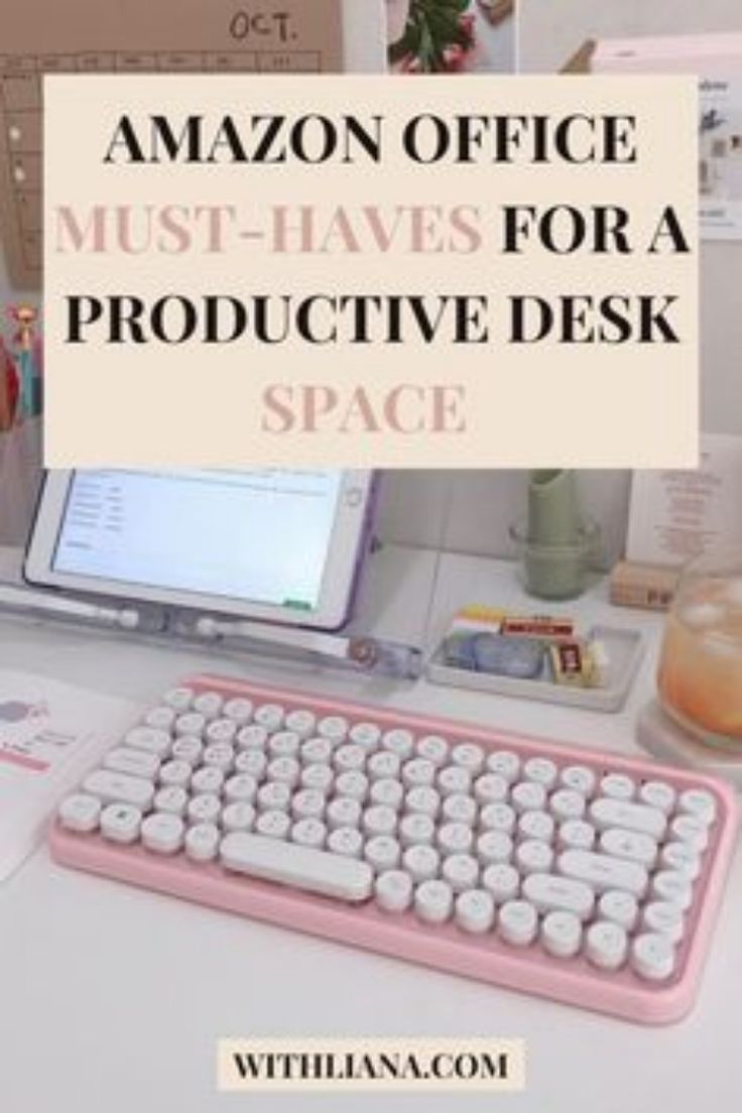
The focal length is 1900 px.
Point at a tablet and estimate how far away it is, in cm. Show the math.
Location: (208, 538)
Opposite edges: (34, 532), (365, 545)
Size in pixels = √((365 - 34)² + (545 - 532)²) = 331 px
Real size ≈ 21.0 cm
Depth = focal length · real size / size in pixels = 1900 · 21.0 / 331 = 120.5 cm
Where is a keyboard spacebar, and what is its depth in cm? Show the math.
Location: (297, 866)
Opposite edges: (221, 846), (373, 886)
Size in pixels = √((373 - 221)² + (886 - 846)²) = 157 px
Real size ≈ 8.1 cm
Depth = focal length · real size / size in pixels = 1900 · 8.1 / 157 = 98.0 cm
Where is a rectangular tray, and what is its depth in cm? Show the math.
Location: (551, 693)
Opposite edges: (431, 682), (636, 667)
Size in pixels = √((636 - 431)² + (682 - 667)²) = 206 px
Real size ≈ 12.5 cm
Depth = focal length · real size / size in pixels = 1900 · 12.5 / 206 = 115.3 cm
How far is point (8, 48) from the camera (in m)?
1.278
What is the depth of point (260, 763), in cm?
105.0
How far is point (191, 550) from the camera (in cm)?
121.3
